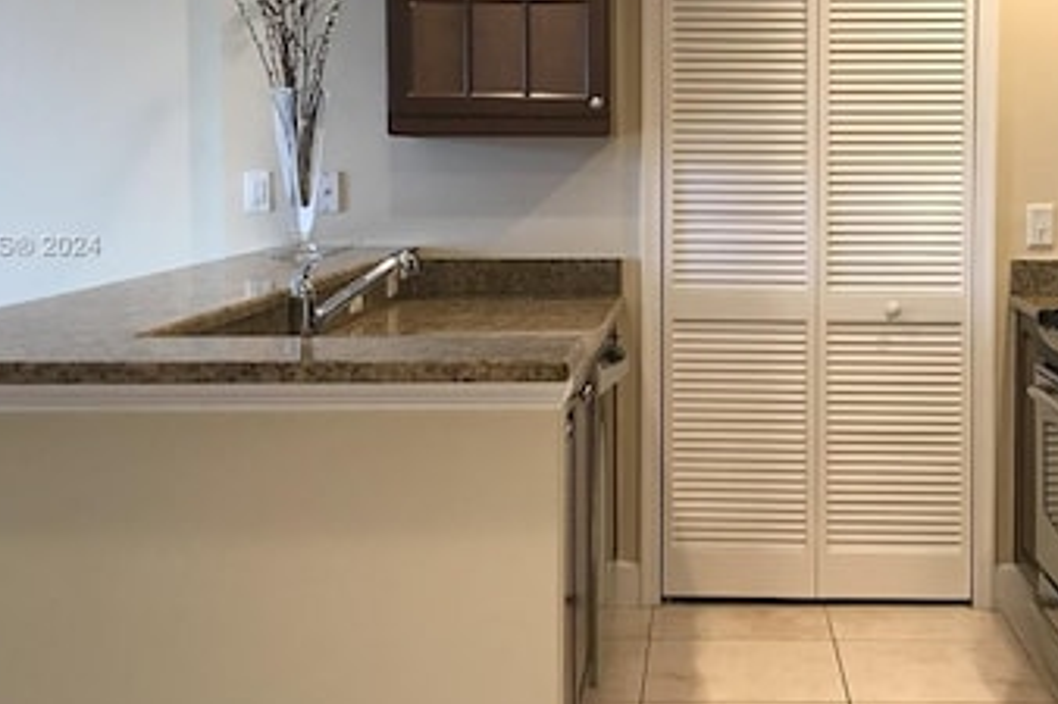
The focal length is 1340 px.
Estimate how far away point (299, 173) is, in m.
2.733
